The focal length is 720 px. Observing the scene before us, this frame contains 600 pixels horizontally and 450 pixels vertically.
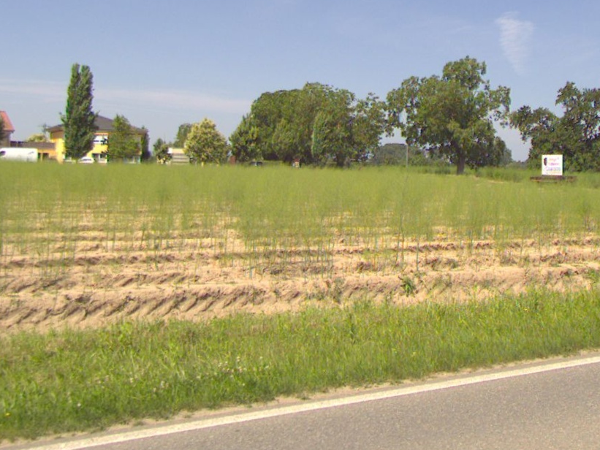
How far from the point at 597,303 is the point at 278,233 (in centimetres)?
519

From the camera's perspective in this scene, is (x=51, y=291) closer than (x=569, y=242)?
Yes

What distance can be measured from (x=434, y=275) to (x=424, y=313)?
3113 millimetres

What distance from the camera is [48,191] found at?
19.9 m

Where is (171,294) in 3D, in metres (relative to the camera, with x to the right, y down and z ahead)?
(-1.57, 0.82, 8.98)

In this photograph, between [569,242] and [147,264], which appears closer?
[147,264]

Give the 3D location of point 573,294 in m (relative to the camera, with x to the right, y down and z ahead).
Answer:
(3.61, 0.88, 9.41)

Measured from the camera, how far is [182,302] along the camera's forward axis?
29.6 feet

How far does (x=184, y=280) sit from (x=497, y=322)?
408cm

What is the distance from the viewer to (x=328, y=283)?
1010 centimetres

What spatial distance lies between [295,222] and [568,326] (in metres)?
5.98

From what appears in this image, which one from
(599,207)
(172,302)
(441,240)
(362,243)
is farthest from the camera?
(599,207)

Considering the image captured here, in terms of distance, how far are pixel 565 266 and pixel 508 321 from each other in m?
5.92

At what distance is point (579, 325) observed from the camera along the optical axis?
712 cm

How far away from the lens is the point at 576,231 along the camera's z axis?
18209mm

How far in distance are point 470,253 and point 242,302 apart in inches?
243

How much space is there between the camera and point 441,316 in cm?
737

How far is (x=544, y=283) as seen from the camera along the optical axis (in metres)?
10.3

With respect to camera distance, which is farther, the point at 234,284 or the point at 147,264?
the point at 147,264

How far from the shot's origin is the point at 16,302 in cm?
818

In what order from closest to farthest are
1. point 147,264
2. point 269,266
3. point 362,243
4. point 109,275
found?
point 109,275
point 269,266
point 147,264
point 362,243

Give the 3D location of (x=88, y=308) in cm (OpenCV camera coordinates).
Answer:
(-246, 93, 856)

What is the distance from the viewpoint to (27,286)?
401 inches
